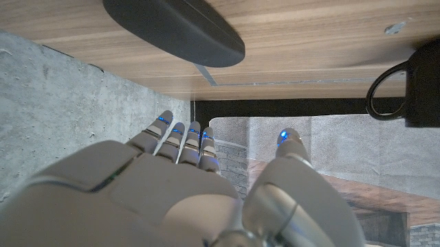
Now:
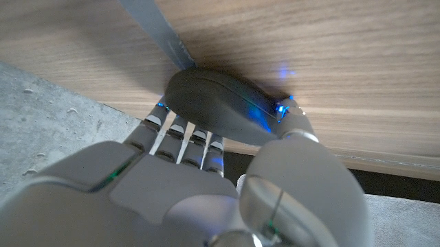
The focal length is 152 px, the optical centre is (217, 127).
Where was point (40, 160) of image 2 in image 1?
out of view
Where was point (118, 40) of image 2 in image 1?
out of view
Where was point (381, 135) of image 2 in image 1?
[311, 46]
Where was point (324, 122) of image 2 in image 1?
[266, 36]
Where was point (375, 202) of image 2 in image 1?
[319, 121]
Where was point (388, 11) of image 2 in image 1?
out of view
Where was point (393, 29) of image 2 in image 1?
out of view
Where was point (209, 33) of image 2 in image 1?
out of view
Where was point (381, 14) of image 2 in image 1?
out of view
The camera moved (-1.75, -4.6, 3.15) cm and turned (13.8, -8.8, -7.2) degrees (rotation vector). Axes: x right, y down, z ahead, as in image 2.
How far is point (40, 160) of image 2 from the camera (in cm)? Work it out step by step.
In image 1: out of view, so can't triangulate
Depth ≈ 20.4 cm
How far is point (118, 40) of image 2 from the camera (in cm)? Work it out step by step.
In image 1: out of view, so can't triangulate
Depth ≈ 10.4 cm
